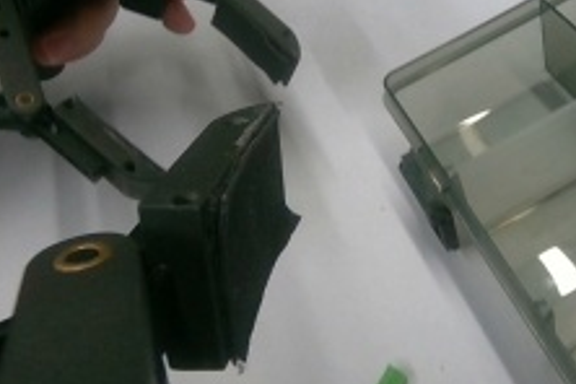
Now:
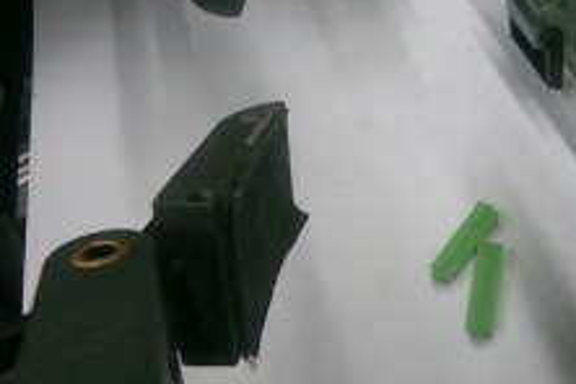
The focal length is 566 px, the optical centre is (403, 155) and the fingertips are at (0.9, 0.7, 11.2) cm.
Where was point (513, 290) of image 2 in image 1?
out of view
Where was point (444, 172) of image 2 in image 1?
[359, 333]
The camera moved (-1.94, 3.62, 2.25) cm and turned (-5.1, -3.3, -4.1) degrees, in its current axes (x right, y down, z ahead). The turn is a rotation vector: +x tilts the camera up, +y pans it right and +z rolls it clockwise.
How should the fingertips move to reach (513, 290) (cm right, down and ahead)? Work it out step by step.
In image 1: out of view, so can't triangulate
Depth ≈ 14.5 cm
Right of the camera = (x − centre x) × depth ÷ focal length = (513 − 403) × 14.5 ÷ 566 = 2.8 cm
Down from the camera = (y − centre y) × depth ÷ focal length = (290 − 155) × 14.5 ÷ 566 = 3.5 cm
From the fingertips = (right, down, depth) − fingertips = (2.8, 3.5, 14.5) − (0.9, 0.7, 11.2) = (1.9, 2.8, 3.3) cm
Would the fingertips close on that exact spot? no
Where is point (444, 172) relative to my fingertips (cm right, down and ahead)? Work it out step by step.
In image 1: (359, 333)
Lens distortion: small
Without the rotation = (359, 333) rotated by (5.1, 3.3, 4.1) degrees = (382, 276)
Disparity in y = 276 − 172 = 104 px
Pixels from centre = 276 − 155 = 121 px
Depth = (focal length × move down − pixels from centre × move ahead) ÷ disparity = (566 × 3.62 − 121 × 2.25) ÷ 104 = (2048.92 − 272.25) ÷ 104 = 1776.67 ÷ 104 = 17.1 cm
Right of the camera = (x − centre x) × depth ÷ focal length = (444 − 403) × 17.1 ÷ 566 = 1.2 cm
Down from the camera = (y − centre y) × depth ÷ focal length = (172 − 155) × 17.1 ÷ 566 = 0.5 cm
From the fingertips = (right, down, depth) − fingertips = (1.2, 0.5, 17.1) − (0.9, 0.7, 11.2) = (0.3, -0.2, 5.9) cm
Would the fingertips close on that exact spot? no
